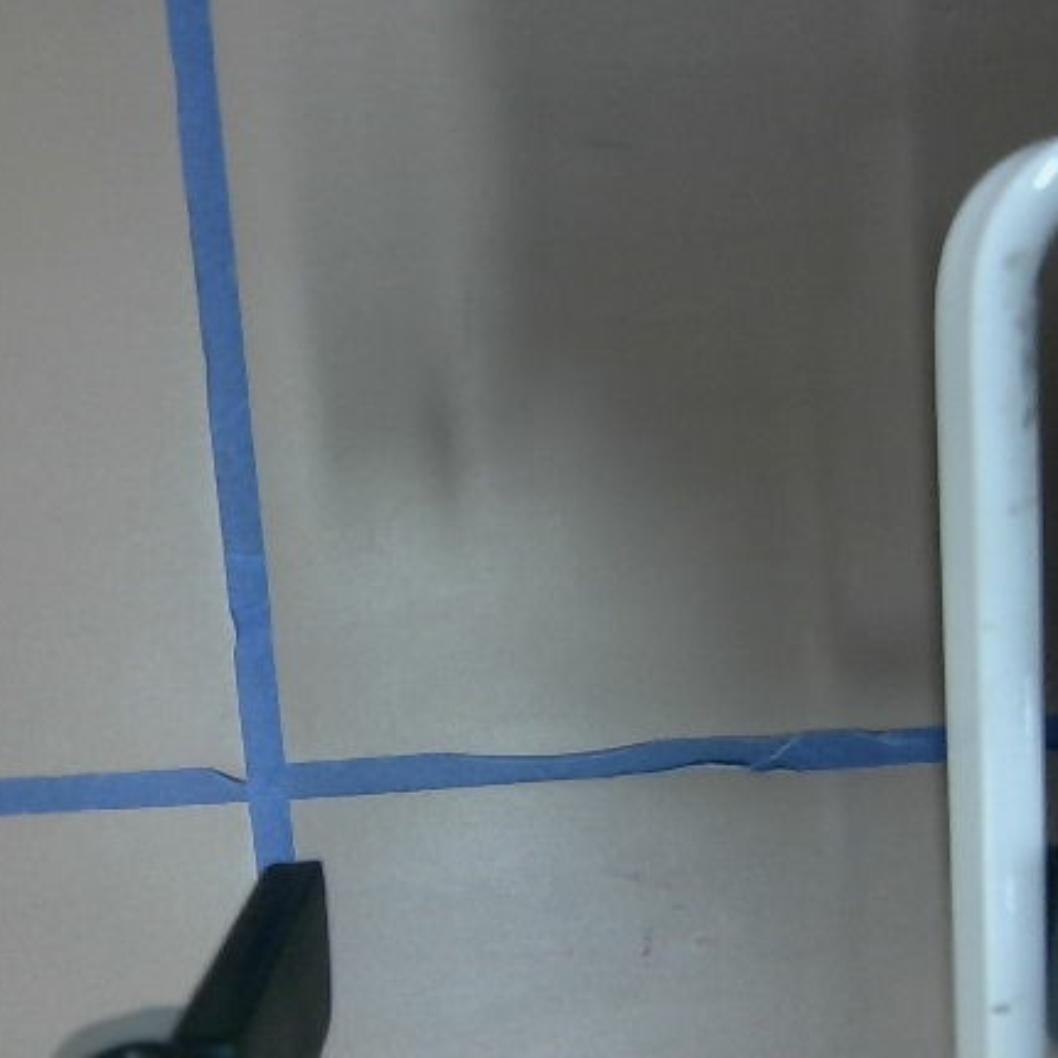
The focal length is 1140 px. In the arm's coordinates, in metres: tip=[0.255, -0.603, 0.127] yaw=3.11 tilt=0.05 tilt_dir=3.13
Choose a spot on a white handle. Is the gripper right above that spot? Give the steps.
White handle: at (985, 306)
Spot straight below the gripper: (606, 637)
Gap right in the image: about 0.040 m
Gap up in the image: about 0.079 m
Image right, in the arm's axes = (cos(yaw), sin(yaw)) = (cos(3.11), sin(3.11)) = (-1.000, 0.032)
Image up, in the arm's axes = (-sin(yaw), cos(yaw)) = (-0.032, -1.000)
Move = gap right * image right + gap up * image up = 0.040 * (-1.000, 0.032) + 0.079 * (-0.032, -1.000) = (-0.043, -0.078) m
Goal = tip + move = (0.255, -0.603) + (-0.043, -0.078) = (0.212, -0.681) m
Distance to move = sqrt((-0.043)^2 + (-0.078)^2) = 0.089 m
Lined up (within 0.02 m)? 0.089 >= 0.02, so no
